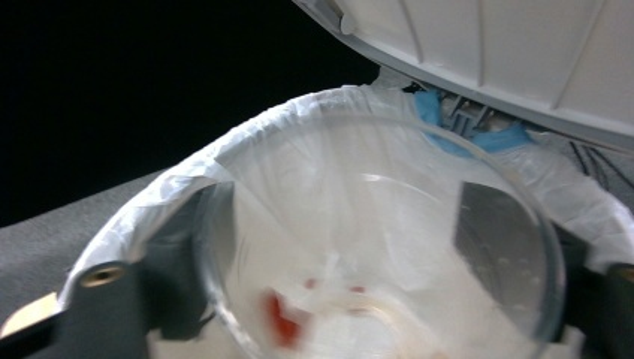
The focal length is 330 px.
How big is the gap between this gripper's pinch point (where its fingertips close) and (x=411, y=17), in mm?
85

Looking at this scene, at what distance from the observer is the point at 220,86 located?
3.740ft

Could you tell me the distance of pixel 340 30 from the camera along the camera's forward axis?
0.17m

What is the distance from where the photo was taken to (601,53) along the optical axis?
96 millimetres

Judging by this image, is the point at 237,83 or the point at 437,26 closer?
the point at 437,26

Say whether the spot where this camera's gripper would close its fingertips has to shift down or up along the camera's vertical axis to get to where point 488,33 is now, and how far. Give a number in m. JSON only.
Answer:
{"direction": "up", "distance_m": 0.060}

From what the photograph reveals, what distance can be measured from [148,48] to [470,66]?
1039mm

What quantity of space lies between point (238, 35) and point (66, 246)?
3.188 ft

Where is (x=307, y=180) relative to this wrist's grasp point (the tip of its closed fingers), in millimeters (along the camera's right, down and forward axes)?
(-15, -6, 117)

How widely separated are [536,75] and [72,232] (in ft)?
4.89

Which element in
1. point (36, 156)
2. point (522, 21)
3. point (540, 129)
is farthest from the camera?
point (36, 156)

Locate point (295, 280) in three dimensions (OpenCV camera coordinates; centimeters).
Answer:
(-1.8, 8.8, 28.2)

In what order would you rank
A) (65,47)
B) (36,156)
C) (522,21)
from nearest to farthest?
1. (522,21)
2. (65,47)
3. (36,156)

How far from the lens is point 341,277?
289mm

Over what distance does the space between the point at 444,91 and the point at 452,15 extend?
0.198ft

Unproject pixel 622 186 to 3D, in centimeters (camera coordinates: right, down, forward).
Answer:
(115.9, 2.7, 122.1)

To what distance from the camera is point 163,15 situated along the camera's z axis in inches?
35.86

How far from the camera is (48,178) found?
3.702 ft

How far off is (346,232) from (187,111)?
1.05m

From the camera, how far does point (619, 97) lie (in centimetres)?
10.8

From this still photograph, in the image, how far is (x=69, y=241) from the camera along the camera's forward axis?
1181 millimetres

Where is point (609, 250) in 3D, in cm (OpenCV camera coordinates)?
(11.2, 2.7, 12.4)

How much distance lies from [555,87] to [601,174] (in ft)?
5.05

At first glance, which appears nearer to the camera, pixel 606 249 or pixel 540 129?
pixel 606 249

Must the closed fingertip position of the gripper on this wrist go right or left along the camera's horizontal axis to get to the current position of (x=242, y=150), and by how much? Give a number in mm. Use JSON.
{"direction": "left", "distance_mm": 49}

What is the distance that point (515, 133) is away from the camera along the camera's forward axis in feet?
0.51

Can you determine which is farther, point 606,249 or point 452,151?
point 452,151
